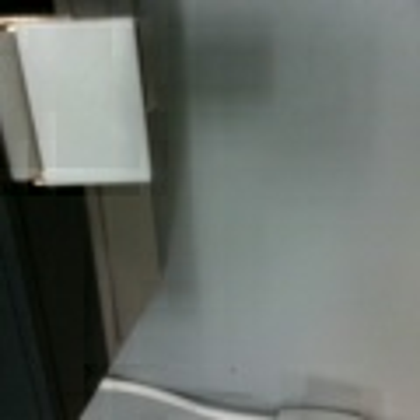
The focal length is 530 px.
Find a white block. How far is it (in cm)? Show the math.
Pixel: (71, 106)
Edge pixels: (70, 24), (77, 185)
Span in the image = √((77 - 70)² + (185 - 24)²) = 161 px
Actual span ≈ 4.4 cm
Depth = focal length × actual span / span in the image = 530 × 4.4 / 161 = 14.5 cm
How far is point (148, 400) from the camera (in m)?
0.358
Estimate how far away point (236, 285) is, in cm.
29.2
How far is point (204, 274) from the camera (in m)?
0.293
